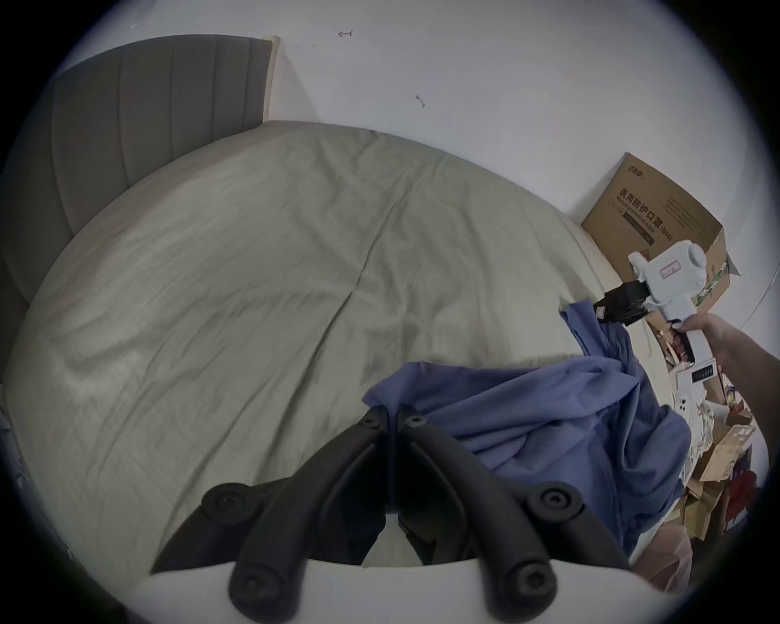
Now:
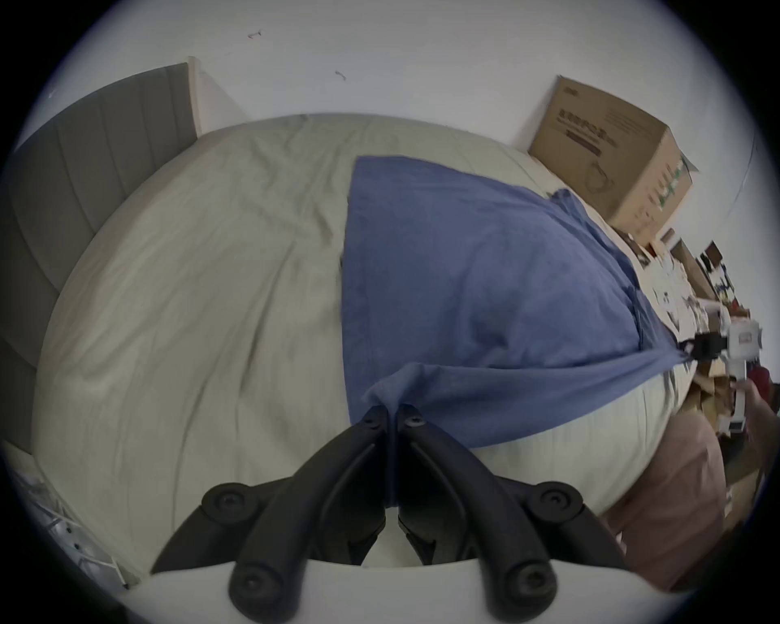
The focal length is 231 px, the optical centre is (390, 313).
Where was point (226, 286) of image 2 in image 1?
[254, 327]
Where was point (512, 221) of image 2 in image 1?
[574, 315]
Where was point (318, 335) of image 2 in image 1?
hidden
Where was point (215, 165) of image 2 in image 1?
[274, 159]
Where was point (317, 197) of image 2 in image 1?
[383, 237]
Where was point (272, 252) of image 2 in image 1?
[321, 299]
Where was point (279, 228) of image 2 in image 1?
[334, 266]
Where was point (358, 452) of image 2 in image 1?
on the gripper
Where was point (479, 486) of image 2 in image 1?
on the gripper
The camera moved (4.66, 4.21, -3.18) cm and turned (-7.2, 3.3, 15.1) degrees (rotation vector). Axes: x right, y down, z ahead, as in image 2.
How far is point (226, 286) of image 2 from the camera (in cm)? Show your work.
Match in image 1: (254, 327)
Lens distortion: too large to triangulate
Depth by eye ≈ 17.1 cm
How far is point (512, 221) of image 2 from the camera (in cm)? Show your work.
Match in image 1: (574, 315)
Lens distortion: too large to triangulate
Depth by eye ≈ 29.5 cm
